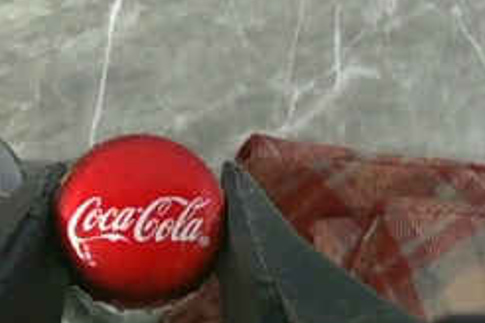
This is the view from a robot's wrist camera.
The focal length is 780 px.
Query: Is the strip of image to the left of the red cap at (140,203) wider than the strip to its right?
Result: no
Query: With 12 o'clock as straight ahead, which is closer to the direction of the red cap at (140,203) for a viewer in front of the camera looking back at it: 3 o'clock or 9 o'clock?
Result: 3 o'clock
